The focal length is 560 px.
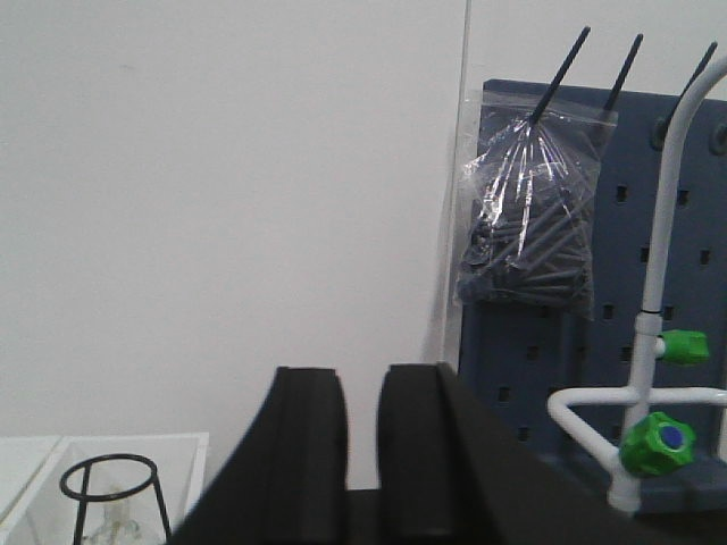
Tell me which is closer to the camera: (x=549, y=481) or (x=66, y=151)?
(x=549, y=481)

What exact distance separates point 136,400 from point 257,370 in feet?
0.484

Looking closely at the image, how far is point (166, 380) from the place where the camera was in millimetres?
697

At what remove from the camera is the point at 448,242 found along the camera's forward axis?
74.0 centimetres

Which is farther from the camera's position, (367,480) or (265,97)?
(367,480)

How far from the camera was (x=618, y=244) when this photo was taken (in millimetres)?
754

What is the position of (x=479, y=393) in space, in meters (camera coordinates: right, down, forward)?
(0.152, 0.180, 0.750)

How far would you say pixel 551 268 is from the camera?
673 millimetres

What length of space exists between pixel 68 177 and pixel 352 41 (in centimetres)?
37.0

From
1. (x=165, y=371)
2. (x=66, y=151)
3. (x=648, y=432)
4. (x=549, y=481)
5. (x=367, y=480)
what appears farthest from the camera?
(x=367, y=480)

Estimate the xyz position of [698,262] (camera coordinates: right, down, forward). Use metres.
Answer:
(0.455, 0.006, 0.778)

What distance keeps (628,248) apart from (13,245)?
2.501 feet

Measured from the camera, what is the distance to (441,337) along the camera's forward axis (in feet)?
2.473

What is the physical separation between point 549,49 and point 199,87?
44.2 centimetres

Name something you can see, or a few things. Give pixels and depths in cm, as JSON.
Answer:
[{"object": "blue pegboard", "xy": [568, 375], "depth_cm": 76.6}, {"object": "plastic bag", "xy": [529, 215], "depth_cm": 67.5}]

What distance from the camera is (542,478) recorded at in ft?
0.250

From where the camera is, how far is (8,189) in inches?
25.21

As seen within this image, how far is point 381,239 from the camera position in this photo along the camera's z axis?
726 millimetres
